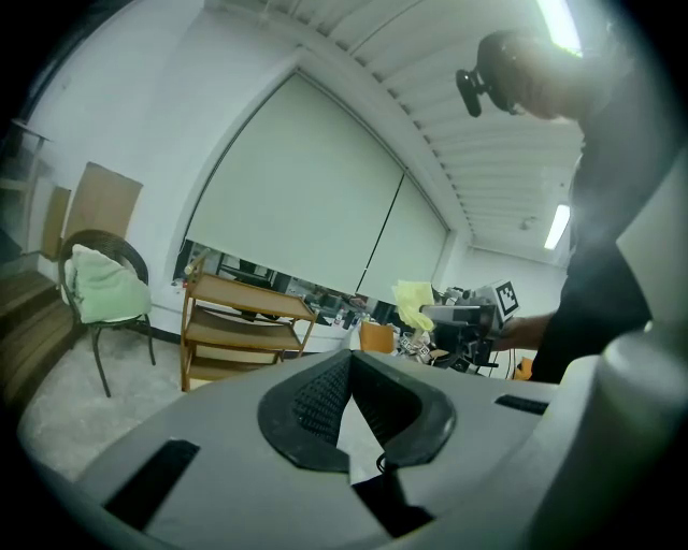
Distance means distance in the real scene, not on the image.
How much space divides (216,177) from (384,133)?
175.1cm

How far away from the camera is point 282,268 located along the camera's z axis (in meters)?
1.353

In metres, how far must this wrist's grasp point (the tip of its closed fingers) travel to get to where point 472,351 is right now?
0.258

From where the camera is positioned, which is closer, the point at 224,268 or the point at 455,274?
the point at 224,268

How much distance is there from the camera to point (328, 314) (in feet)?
6.185

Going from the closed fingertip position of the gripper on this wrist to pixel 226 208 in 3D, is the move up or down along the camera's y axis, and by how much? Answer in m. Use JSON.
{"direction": "up", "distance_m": 0.532}

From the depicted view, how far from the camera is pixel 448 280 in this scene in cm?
298.1

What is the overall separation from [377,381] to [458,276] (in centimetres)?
405.3

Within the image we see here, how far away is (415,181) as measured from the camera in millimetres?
2030

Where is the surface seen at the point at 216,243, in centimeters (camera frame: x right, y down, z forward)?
(-98.3, -22.3, 101.6)

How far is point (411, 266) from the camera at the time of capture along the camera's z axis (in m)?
2.429

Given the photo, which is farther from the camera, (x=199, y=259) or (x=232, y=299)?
(x=232, y=299)

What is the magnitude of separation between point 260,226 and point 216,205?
372 millimetres

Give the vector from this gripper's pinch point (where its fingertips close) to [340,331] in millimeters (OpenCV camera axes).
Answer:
(-86, 576, 1570)

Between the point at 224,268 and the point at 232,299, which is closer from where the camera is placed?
the point at 232,299

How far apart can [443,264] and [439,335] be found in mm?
3147

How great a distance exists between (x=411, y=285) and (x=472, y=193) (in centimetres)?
292.5

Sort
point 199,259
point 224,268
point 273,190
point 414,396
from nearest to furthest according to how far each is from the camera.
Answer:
1. point 414,396
2. point 199,259
3. point 273,190
4. point 224,268

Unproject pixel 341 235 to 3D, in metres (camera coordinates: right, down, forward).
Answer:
(-0.063, -0.375, 1.609)

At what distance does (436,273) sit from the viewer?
9.697 feet

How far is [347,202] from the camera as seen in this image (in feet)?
5.123

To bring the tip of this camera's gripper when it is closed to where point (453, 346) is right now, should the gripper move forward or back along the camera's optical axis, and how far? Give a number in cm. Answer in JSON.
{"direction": "forward", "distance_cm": 15.1}

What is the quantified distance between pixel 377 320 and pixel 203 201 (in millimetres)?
2560

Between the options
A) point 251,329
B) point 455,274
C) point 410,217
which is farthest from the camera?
point 455,274

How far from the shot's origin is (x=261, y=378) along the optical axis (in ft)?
0.211

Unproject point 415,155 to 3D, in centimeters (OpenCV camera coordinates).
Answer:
(83.0, -144.4, 164.5)

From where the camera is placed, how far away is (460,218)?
2.638 meters
